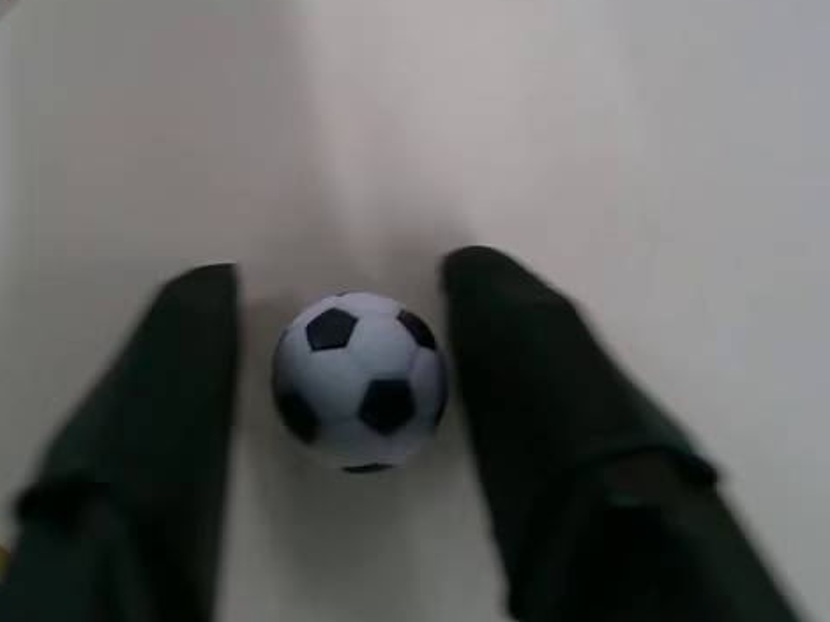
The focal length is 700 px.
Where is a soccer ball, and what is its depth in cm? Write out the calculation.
Position in the image: (357, 377)
Edge pixels: (297, 317), (424, 445)
Size in pixels = √((424 − 297)² + (445 − 317)²) = 180 px
True size ≈ 2.2 cm
Distance from the camera = focal length × true size / size in pixels = 700 × 2.2 / 180 = 8.6 cm
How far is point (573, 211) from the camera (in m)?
0.11
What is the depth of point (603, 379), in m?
0.07
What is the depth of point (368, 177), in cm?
11.4
